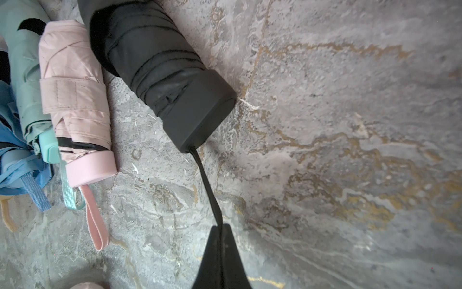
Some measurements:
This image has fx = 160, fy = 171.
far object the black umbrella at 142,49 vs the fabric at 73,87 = The fabric.
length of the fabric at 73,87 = 13.1 centimetres.
